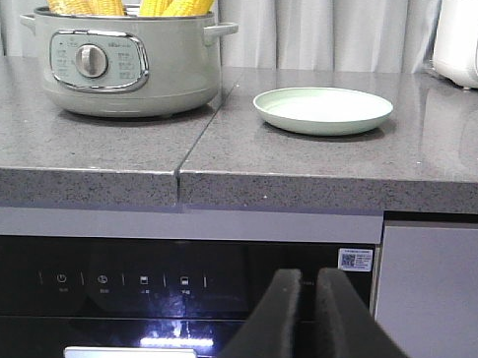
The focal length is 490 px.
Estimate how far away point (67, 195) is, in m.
0.514
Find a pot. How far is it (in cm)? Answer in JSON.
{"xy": [106, 66], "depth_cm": 60.0}
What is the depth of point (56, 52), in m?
0.607
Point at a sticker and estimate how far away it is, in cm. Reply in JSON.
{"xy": [352, 260], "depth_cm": 57.0}
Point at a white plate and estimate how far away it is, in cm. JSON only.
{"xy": [309, 110], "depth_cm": 73.6}
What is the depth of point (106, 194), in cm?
51.4
